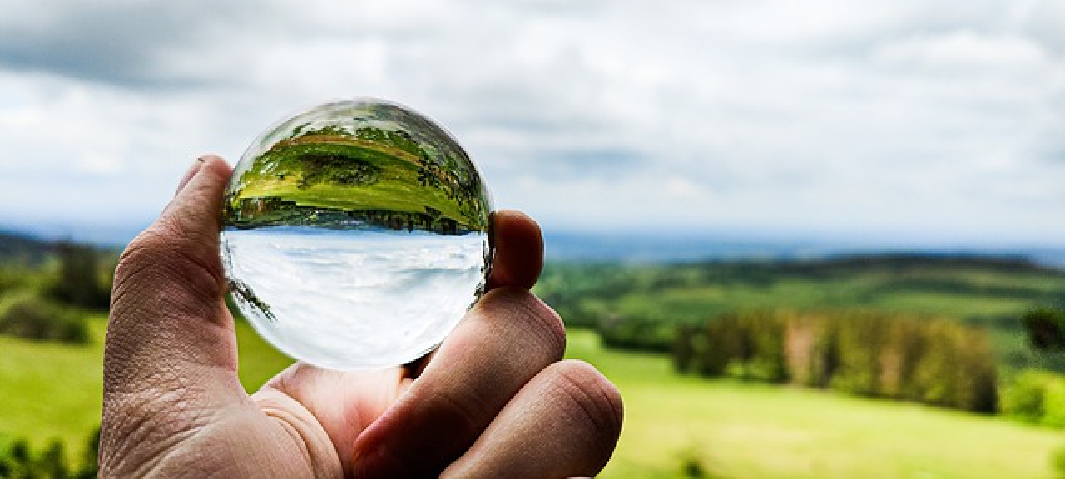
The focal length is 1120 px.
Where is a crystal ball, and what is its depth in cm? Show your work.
Location: (356, 235)
Edges: (233, 298), (480, 175)
Size in the image = √((480 − 233)² + (298 − 175)²) = 276 px
True size ≈ 6.5 cm
Depth = focal length × true size / size in the image = 1120 × 6.5 / 276 = 26.4 cm
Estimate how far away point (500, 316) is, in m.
0.307
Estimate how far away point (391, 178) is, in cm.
25.9
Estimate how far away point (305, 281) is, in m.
0.259
